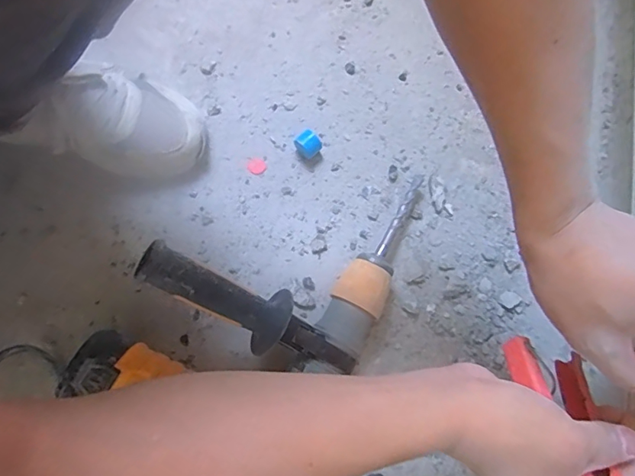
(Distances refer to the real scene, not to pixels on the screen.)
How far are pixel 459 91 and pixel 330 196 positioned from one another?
206 millimetres

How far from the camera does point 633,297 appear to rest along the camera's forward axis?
9.95 inches

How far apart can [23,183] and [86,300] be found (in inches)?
6.28

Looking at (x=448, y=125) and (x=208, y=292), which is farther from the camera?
(x=448, y=125)

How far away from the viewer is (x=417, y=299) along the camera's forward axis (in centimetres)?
51.3

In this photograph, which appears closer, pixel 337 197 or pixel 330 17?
pixel 337 197

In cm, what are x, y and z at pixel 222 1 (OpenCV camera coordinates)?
(-12.0, -30.0, 60.4)

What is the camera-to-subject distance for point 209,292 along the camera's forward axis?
0.406 m

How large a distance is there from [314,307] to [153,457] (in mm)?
286

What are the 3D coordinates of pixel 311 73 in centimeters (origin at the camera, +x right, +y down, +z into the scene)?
(-0.7, -20.0, 58.0)

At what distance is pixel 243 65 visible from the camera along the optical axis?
581mm

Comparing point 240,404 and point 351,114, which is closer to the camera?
point 240,404

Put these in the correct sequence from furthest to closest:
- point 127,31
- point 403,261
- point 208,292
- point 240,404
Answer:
point 127,31, point 403,261, point 208,292, point 240,404

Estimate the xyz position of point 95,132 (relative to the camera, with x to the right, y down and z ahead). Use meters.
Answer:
(-0.232, -0.110, 0.498)

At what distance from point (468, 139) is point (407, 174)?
8.6cm

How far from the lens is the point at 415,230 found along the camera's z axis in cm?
53.6

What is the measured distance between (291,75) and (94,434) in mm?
457

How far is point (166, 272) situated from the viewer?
0.390m

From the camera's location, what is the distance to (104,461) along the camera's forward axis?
234 mm

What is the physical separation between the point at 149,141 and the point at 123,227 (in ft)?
0.341

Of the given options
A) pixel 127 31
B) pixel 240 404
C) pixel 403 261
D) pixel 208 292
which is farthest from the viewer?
pixel 127 31

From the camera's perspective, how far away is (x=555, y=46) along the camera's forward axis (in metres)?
0.235

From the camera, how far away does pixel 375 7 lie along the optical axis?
1.984 ft
